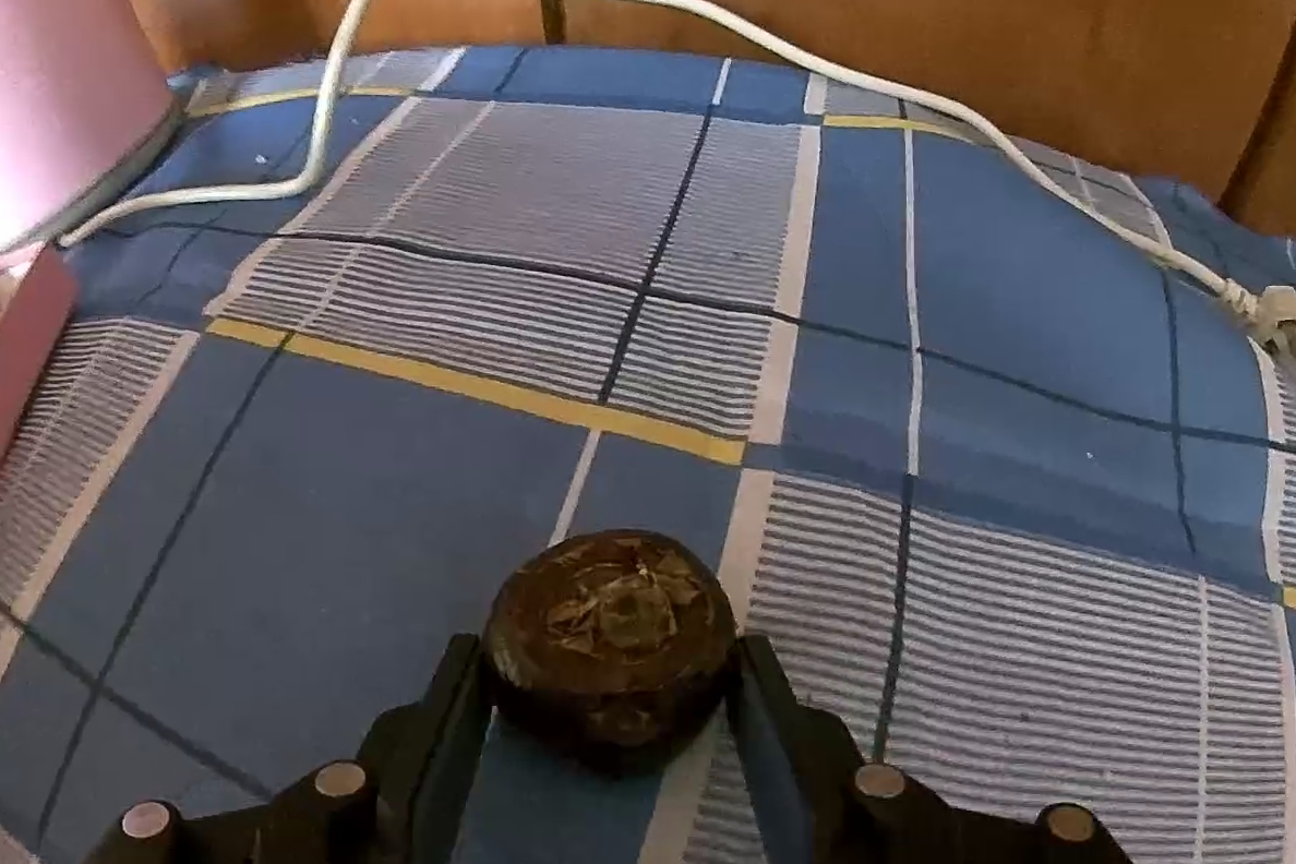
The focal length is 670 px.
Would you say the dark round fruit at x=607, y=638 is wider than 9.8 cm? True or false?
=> False
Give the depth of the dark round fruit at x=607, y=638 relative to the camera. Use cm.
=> 10.3 cm
